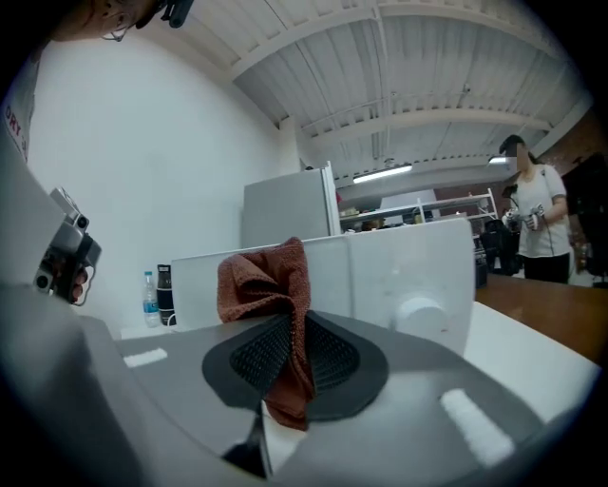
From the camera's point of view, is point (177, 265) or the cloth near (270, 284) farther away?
Point (177, 265).
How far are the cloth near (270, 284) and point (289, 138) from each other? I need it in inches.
79.6 in.
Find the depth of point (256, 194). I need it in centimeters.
84.2 cm.
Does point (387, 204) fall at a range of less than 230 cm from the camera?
No.
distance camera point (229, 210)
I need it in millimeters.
912 mm.
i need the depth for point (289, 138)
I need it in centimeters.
161.9 cm.
